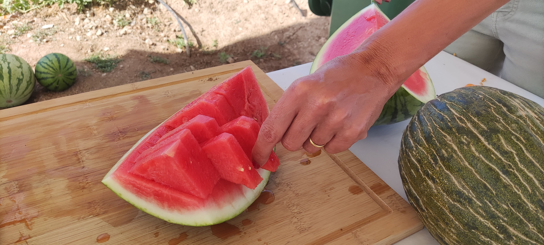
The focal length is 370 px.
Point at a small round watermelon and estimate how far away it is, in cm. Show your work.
Pixel: (56, 72)
Edges: (36, 66), (75, 77)
Span in the image = √((75 - 36)² + (77 - 66)²) = 41 px
Physical span ≈ 19.0 cm
Distance = focal length × physical span / span in the image = 370 × 19.0 / 41 = 171.5 cm
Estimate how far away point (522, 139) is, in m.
0.695
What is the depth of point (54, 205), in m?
0.845
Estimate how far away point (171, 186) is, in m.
0.783
